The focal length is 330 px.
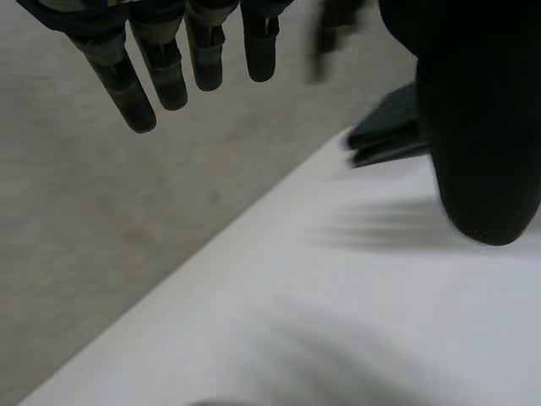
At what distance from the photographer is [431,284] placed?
0.886 ft

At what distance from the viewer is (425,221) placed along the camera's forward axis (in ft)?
1.142

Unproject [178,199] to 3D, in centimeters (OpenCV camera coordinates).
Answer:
(-19.4, -1.4, 69.8)

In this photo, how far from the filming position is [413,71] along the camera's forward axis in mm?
1148

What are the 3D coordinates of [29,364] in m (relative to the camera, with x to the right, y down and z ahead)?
(-0.406, 0.267, 0.552)

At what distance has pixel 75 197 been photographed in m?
0.597

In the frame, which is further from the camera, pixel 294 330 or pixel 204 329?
pixel 204 329

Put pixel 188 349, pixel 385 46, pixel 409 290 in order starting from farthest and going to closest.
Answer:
pixel 385 46 > pixel 188 349 > pixel 409 290

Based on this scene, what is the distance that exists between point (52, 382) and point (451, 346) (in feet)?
2.003

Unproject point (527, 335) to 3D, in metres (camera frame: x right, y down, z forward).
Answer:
(0.153, 0.077, 0.197)

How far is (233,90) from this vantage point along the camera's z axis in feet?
2.538

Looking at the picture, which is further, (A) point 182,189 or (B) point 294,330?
(A) point 182,189

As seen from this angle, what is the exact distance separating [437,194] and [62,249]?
1.977ft

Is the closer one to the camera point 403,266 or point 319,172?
point 403,266

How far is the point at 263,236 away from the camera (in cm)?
56.9

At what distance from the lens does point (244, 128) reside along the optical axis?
78.6 cm

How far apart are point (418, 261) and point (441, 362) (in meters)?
0.107

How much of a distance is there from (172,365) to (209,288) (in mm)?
140

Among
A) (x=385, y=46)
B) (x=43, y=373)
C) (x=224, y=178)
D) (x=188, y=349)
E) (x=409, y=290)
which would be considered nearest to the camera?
(x=409, y=290)

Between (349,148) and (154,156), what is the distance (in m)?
0.386

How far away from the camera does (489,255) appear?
263 millimetres

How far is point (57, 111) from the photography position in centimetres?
58.7

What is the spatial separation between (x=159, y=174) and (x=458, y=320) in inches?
23.33
